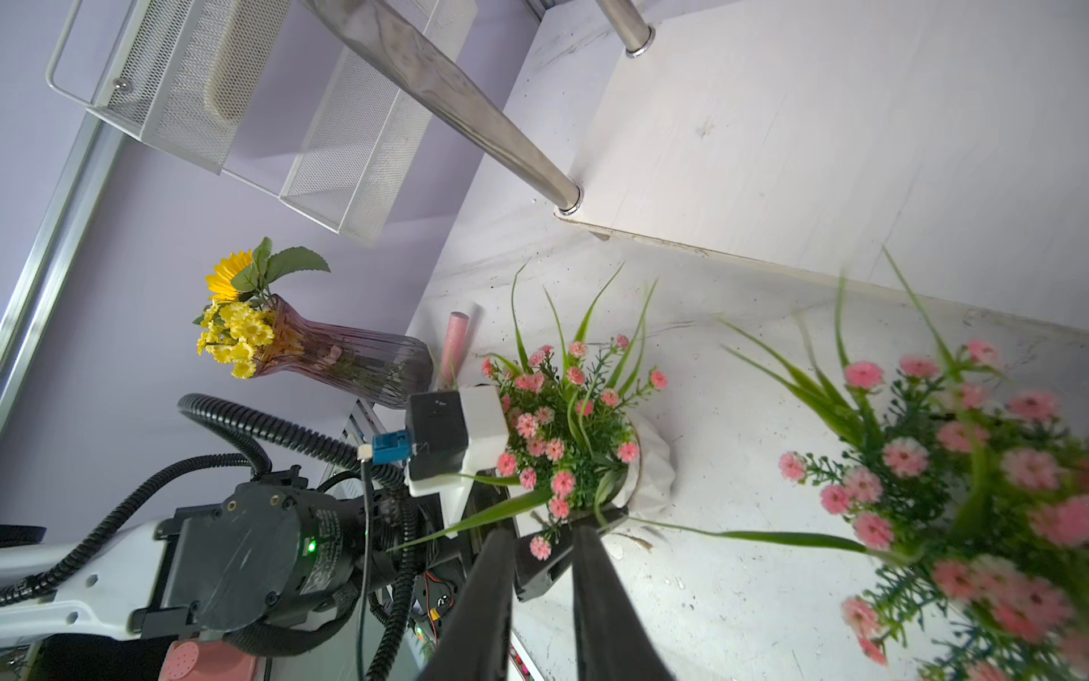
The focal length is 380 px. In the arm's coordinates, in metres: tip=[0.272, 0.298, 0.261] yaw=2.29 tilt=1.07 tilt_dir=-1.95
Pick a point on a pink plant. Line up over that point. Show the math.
Pink plant: pixel (905, 455)
Where the gripper would land: (761, 535)
Offset right in the image ~ 0.079 m
Offset up in the image ~ 0.025 m
Image right, in the arm's axes = (cos(yaw), sin(yaw)) = (cos(2.29), sin(2.29)) = (-0.659, 0.752)
Image up, in the arm's axes = (-sin(yaw), cos(yaw)) = (-0.752, -0.659)
Move = offset right * image right + offset up * image up = 0.079 * (-0.659, 0.752) + 0.025 * (-0.752, -0.659) = (-0.071, 0.043) m
Target = tip + move = (0.272, 0.298) + (-0.071, 0.043) = (0.201, 0.341) m
Length of the move = sqrt((-0.071)**2 + 0.043**2) = 0.083 m
Already lined up (within 0.02 m)? 0.083 >= 0.02, so no
